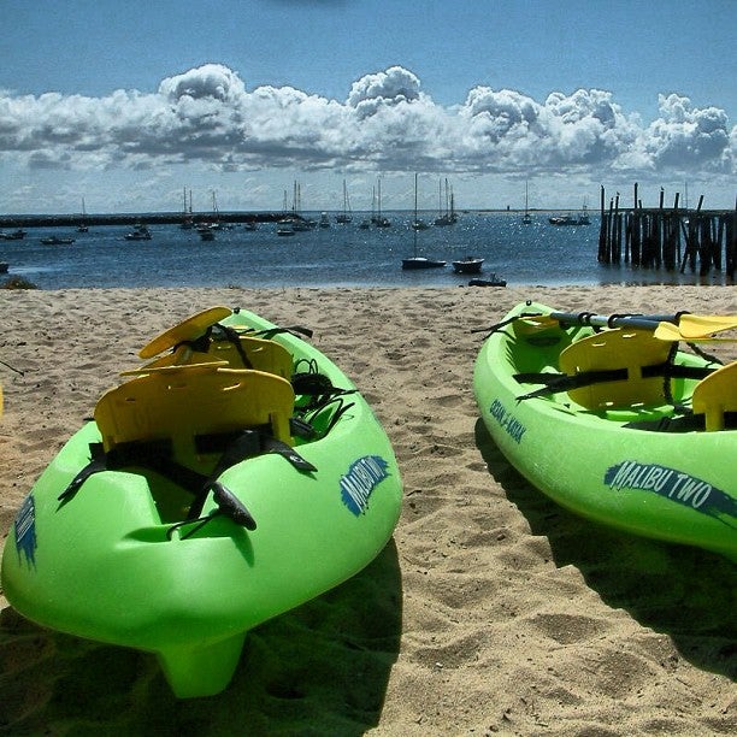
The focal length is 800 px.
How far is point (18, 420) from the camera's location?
5.62m

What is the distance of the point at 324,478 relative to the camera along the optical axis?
2.93 metres

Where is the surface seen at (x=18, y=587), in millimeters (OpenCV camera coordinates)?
(-1115, 696, 2541)

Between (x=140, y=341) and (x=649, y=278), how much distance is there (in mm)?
21562

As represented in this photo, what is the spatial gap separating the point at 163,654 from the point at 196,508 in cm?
67

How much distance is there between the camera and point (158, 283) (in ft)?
92.9

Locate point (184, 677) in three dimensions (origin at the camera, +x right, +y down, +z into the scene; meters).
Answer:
(-0.55, 0.92, 2.37)

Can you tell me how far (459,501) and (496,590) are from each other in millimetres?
970

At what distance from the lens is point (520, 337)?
19.8ft

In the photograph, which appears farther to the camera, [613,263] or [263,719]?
[613,263]

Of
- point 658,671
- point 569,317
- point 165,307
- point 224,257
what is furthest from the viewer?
point 224,257

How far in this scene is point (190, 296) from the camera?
38.9ft

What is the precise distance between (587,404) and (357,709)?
285cm

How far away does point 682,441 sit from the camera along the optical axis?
3.13 m

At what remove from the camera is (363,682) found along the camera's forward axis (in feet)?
8.75

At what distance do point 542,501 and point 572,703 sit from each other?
1.70 m

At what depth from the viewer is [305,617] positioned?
10.0 feet

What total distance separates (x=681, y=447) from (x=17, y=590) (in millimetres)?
2435

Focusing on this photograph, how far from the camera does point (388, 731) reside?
7.94 ft

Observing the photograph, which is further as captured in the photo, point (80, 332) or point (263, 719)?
point (80, 332)

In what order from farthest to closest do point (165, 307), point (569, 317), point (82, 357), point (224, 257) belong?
point (224, 257), point (165, 307), point (82, 357), point (569, 317)

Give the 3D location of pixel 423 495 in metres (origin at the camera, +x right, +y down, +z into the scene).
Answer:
(0.29, 0.68, 4.28)

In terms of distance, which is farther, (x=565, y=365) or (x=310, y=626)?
(x=565, y=365)
